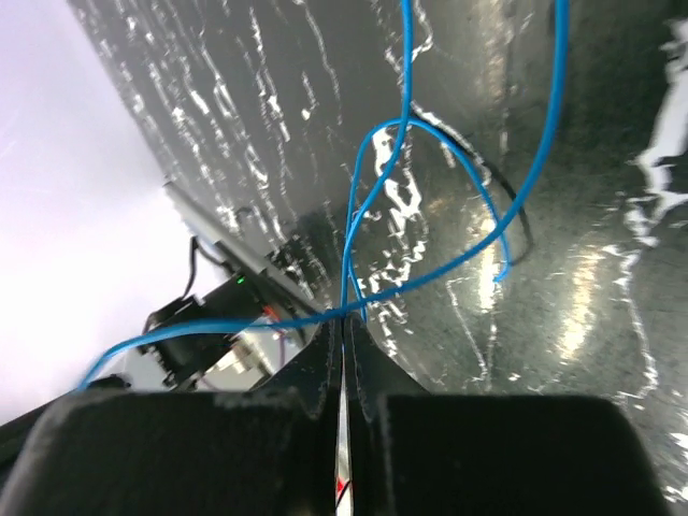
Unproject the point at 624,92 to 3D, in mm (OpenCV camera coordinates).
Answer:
(63, -39, 95)

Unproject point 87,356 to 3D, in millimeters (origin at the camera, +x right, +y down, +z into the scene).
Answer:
(-481, 173, 770)

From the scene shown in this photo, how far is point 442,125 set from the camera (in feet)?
0.471

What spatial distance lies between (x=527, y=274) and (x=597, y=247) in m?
0.032

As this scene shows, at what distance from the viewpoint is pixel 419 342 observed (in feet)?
0.858

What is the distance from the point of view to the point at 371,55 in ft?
0.497

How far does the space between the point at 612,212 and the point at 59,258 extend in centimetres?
76.6

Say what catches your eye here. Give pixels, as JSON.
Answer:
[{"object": "blue cables", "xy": [407, 54]}]

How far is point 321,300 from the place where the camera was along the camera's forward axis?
374mm

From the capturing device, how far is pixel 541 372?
0.589 feet

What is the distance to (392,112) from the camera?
6.30 inches

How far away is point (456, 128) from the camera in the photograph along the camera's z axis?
0.140m

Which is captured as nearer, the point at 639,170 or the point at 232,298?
the point at 639,170

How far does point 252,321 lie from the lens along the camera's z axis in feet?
1.719

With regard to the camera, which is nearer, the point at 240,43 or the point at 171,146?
the point at 240,43

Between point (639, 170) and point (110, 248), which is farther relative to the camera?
point (110, 248)

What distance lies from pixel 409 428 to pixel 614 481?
0.59 inches
